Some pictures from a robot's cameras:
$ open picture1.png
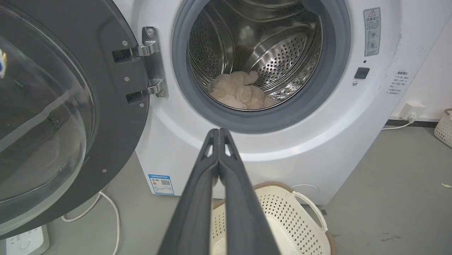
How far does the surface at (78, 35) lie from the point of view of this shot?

9.0 in

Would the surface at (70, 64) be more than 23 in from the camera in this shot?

no

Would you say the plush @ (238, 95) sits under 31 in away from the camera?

yes

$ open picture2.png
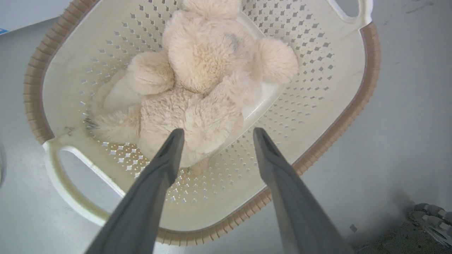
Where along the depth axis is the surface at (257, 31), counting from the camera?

11.3 in

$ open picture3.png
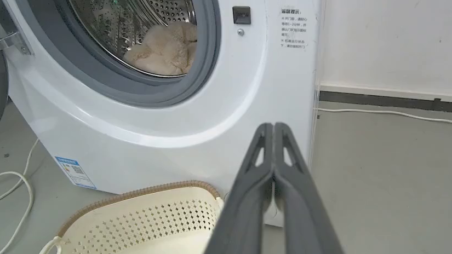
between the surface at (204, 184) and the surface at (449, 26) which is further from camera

the surface at (449, 26)

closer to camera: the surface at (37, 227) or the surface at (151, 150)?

the surface at (151, 150)

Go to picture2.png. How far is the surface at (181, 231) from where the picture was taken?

6.3 in

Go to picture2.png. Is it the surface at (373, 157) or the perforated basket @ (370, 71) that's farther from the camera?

the surface at (373, 157)

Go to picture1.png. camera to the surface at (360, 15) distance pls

10.9 in

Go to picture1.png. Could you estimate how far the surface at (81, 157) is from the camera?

9.2 in

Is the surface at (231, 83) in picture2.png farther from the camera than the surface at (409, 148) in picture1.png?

no

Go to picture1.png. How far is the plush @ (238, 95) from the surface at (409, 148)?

39.2 in

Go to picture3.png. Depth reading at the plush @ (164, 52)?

23.8 in

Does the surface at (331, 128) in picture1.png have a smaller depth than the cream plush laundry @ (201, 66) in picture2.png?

no

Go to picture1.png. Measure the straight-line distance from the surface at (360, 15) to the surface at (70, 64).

18.2 in

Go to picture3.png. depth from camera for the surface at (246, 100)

15.9 in

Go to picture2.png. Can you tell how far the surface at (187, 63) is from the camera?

7.4 in

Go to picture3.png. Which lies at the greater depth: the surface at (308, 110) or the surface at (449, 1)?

the surface at (449, 1)

